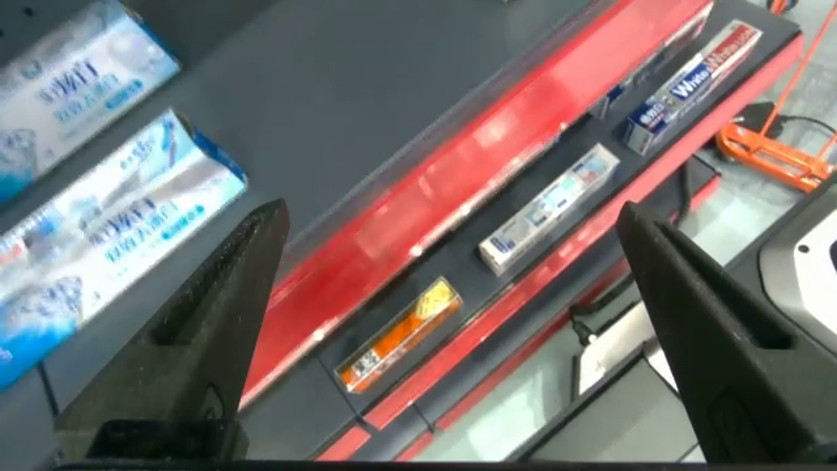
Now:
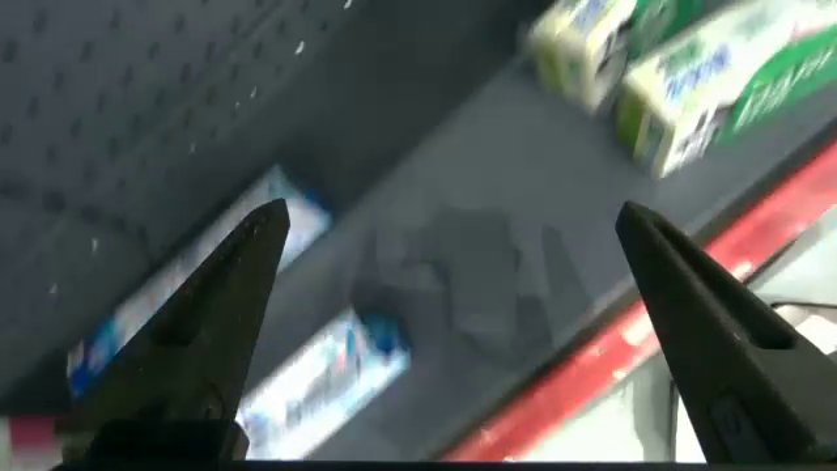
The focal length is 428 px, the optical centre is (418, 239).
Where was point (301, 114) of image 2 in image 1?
out of view
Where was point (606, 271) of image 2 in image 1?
[459, 78]
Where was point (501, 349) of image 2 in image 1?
[350, 159]
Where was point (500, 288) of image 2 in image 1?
[354, 105]
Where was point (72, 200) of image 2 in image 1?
out of view
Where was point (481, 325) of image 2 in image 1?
[332, 139]
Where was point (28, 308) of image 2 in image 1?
out of view
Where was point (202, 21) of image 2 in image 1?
out of view
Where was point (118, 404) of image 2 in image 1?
on the gripper
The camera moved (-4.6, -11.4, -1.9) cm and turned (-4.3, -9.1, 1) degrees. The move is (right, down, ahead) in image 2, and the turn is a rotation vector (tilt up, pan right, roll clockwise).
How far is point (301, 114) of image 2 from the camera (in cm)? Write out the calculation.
Match in image 1: out of view, so can't triangulate
Estimated depth ≈ 33.3 cm
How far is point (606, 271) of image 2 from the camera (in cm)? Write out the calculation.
Match in image 1: (459, 78)
Lens distortion: small
Corrected for the turn = (459, 78) rotated by (4.3, 9.1, -1) degrees = (528, 34)
Shift in y = 34 − 271 = -237 px
Pixels from centre = 34 − 239 = -205 px
Depth = (focal length × move down − pixels from centre × move ahead) / shift = (428 × (-11.4) − (-205) × (-1.9)) / (-237) = (-4879.2 − 389.5) / (-237) = -5268.7 / (-237) = 22.2 cm
